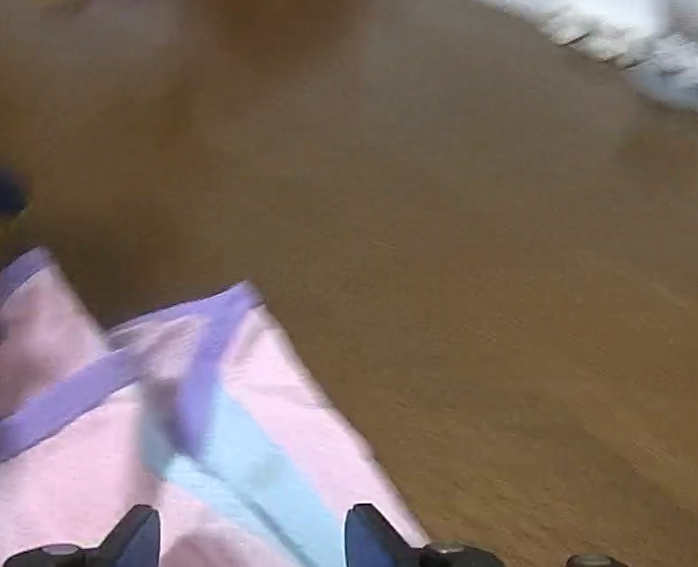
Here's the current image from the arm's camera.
**What's the range from the camera to the spot at pixel 442,17? (Unit: centimetres) Just the number.**
59.9

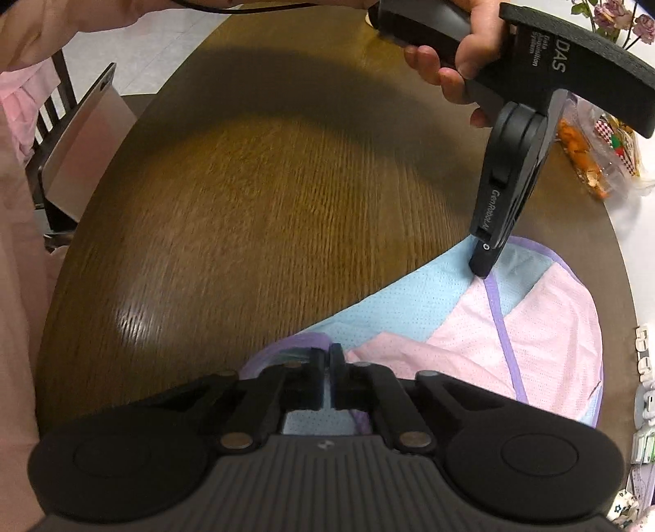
**What's the range from the camera to the spot at pixel 383,336? (Unit: centimetres) Just the number.**
18.3

